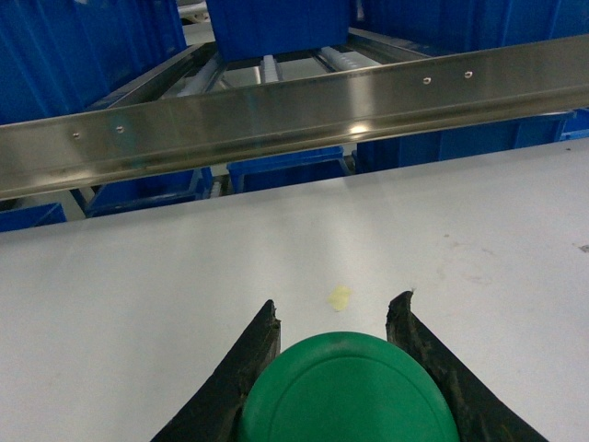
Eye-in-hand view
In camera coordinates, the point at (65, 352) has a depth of 0.40 meters.
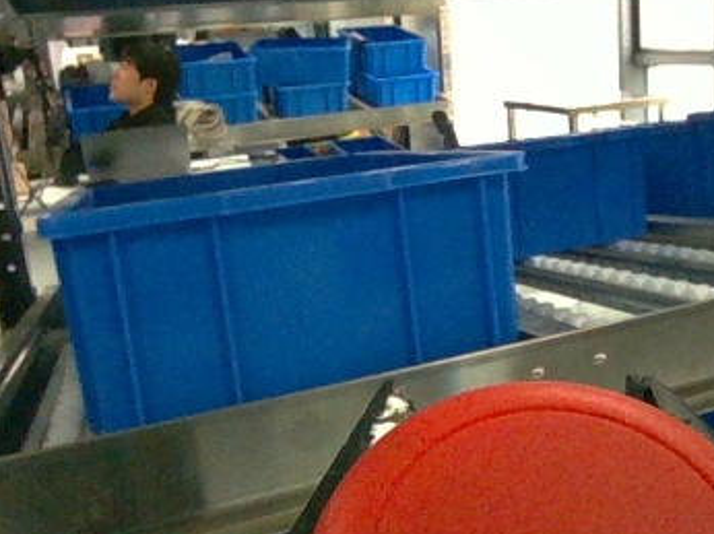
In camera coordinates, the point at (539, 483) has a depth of 0.06 meters.
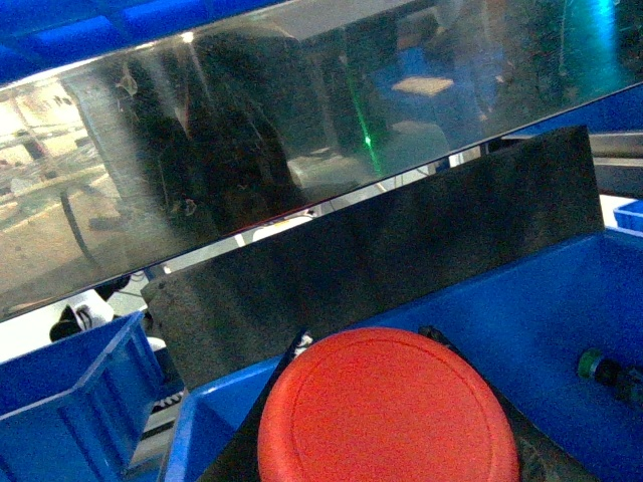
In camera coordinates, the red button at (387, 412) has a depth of 0.07 meters.
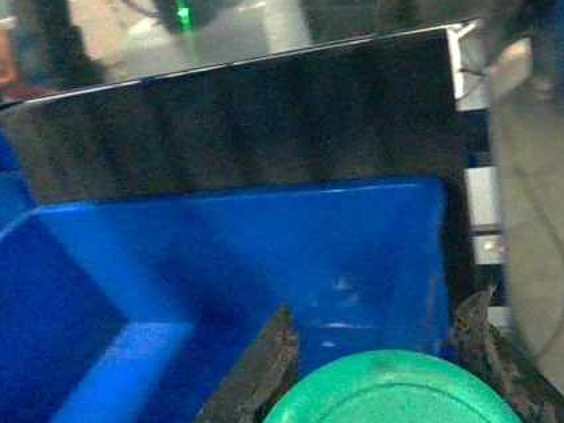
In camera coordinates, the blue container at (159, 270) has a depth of 0.59 meters.
